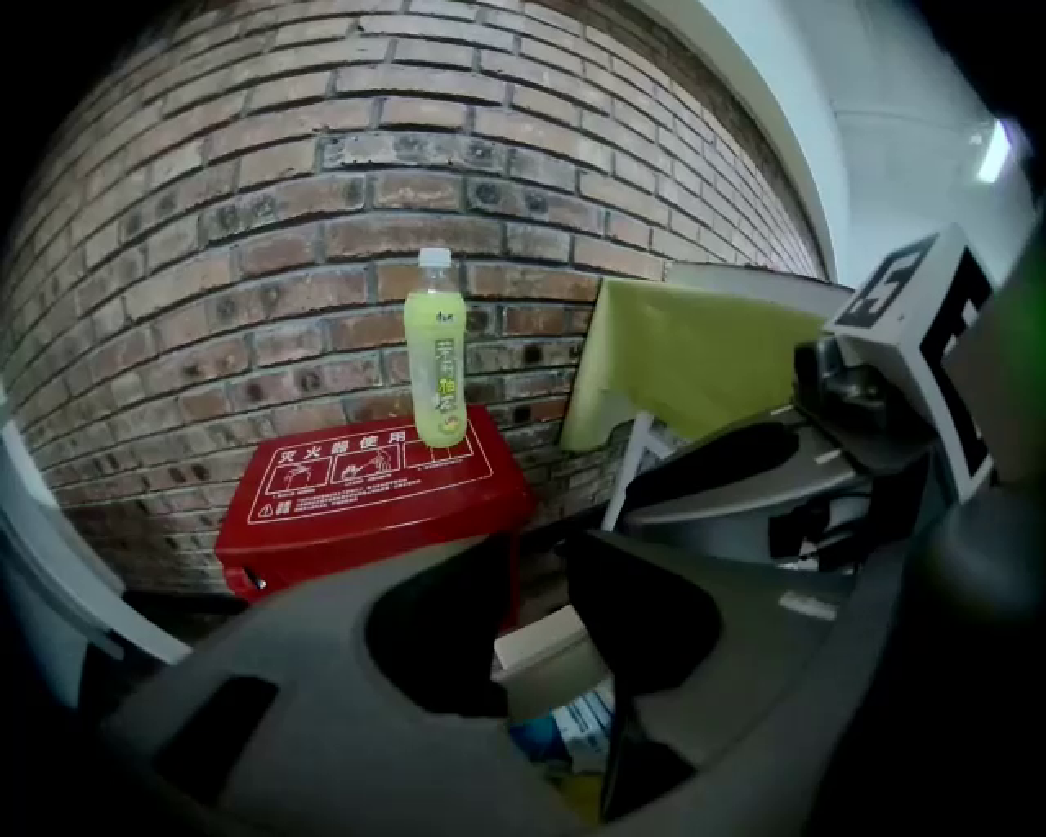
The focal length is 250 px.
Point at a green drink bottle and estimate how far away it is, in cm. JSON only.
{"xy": [435, 349], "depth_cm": 23.2}
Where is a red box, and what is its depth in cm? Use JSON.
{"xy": [370, 491], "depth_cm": 22.9}
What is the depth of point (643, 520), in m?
0.101
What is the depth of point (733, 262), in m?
0.545
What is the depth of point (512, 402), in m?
0.443
